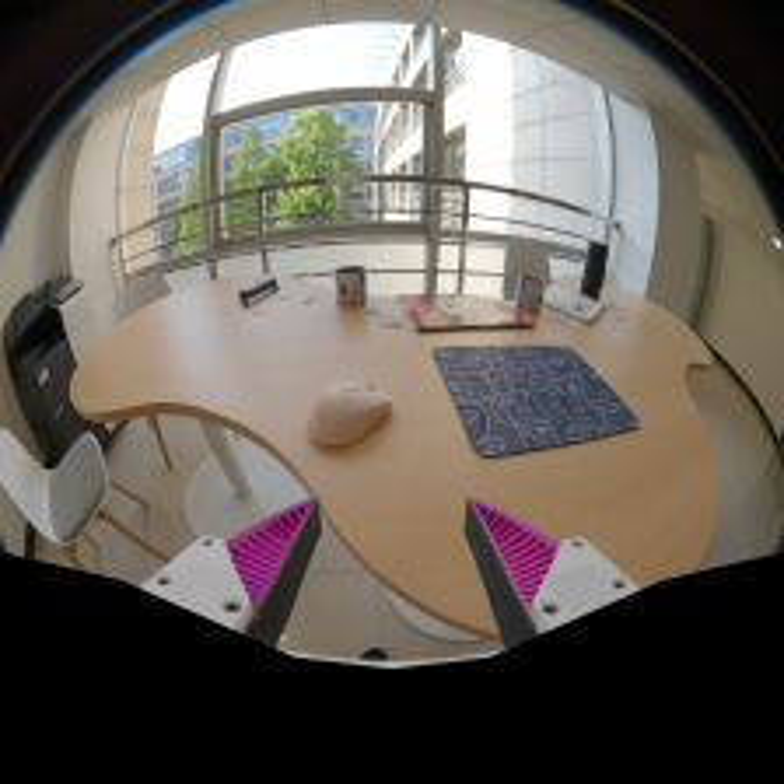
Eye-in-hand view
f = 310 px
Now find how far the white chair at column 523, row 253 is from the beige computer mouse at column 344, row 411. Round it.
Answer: 165 cm
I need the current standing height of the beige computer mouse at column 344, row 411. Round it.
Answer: 4 cm
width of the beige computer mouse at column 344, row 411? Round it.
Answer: 9 cm
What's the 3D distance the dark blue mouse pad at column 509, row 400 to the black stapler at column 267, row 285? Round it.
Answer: 72 cm
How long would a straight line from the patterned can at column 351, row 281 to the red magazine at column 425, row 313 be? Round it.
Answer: 18 cm
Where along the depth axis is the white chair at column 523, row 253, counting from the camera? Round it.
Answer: 153 cm
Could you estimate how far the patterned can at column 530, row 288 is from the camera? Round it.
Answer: 67 cm
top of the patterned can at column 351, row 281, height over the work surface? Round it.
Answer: 8 cm
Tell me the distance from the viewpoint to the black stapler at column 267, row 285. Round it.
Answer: 79 cm
